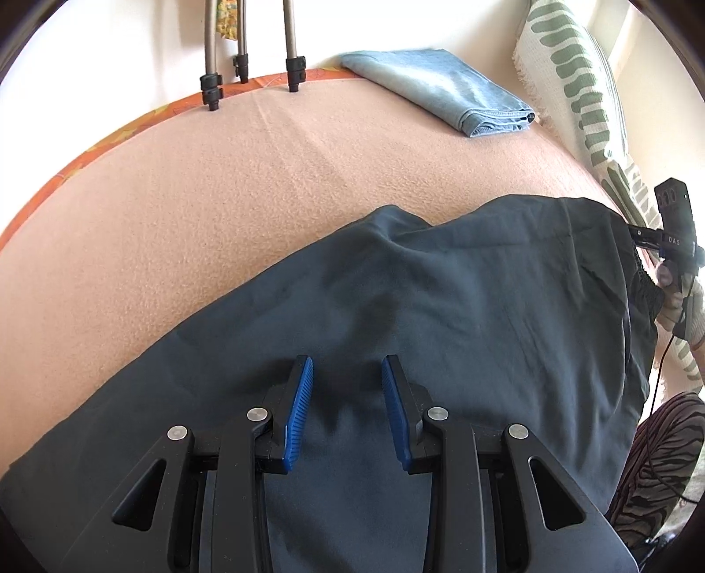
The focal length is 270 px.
[request] Of the two, the spot at pixel <491, 284> and the spot at pixel <501, 132>, which one is farther back?
[reply] spot at pixel <501, 132>
[request] Compared with the spot at pixel <331, 103>, is the spot at pixel <558, 355> closer to the camera? (Y/N)
[reply] Y
[request] Does the camera see the spot at pixel <433, 287> at a greater distance than the spot at pixel <290, 82>? (Y/N)
[reply] N
